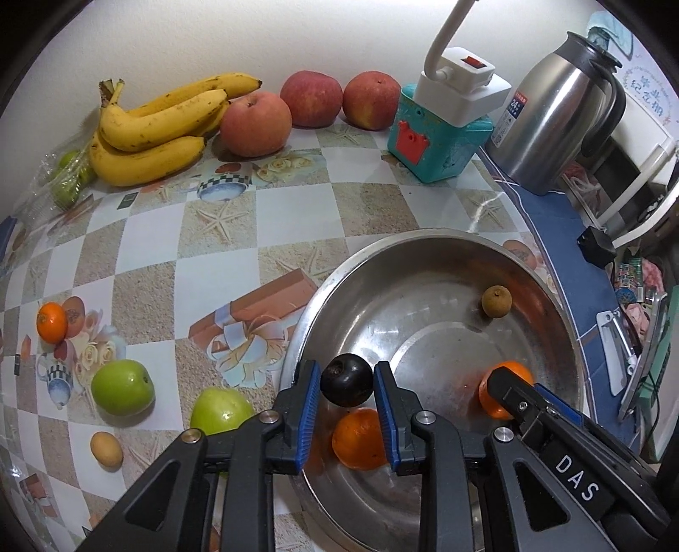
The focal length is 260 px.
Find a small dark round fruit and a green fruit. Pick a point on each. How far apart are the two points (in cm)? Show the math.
Small dark round fruit: pixel (347, 376), depth ≈ 11.3 cm
Green fruit: pixel (220, 409), depth ≈ 11.3 cm
Gap in the image plane ≈ 6.7 cm
Depth gap = 11.3 − 11.3 = 0.0 cm
Total distance = √(gap in the image plane² + depth gap²) = √(6.7² + 0.0²) = 6.7 cm
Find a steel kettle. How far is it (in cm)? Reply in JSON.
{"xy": [529, 142], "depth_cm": 24.2}
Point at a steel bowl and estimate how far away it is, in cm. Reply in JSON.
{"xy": [404, 303], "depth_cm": 18.3}
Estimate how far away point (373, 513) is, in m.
0.12
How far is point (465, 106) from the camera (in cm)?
13.9
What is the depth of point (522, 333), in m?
0.19
